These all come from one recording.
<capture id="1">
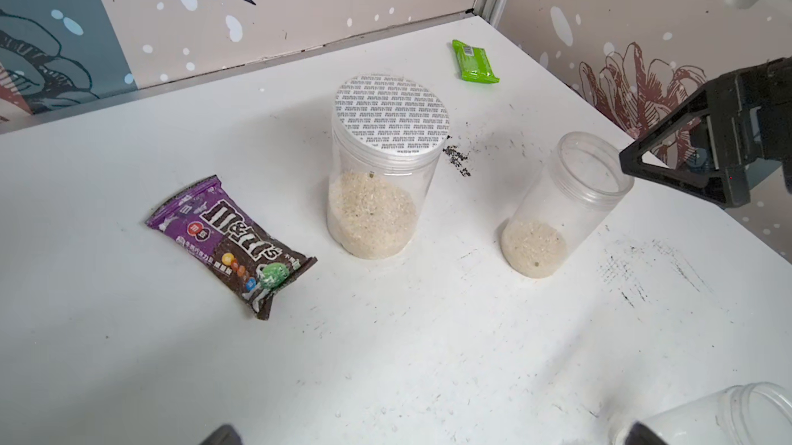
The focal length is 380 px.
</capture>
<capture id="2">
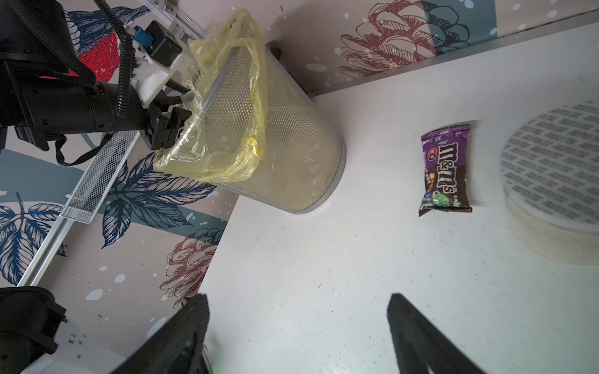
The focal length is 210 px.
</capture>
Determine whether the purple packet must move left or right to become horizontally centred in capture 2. left
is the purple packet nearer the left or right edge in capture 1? left
